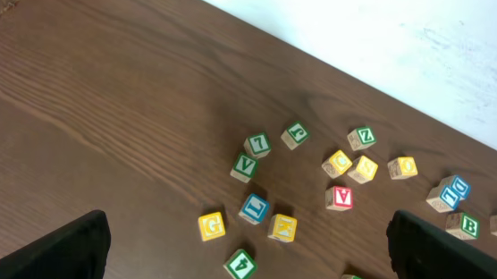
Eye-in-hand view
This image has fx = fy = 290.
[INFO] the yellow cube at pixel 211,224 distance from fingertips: 30.5 centimetres
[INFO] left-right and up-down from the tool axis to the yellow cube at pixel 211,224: 4.5 centimetres to the left; 21.3 centimetres down
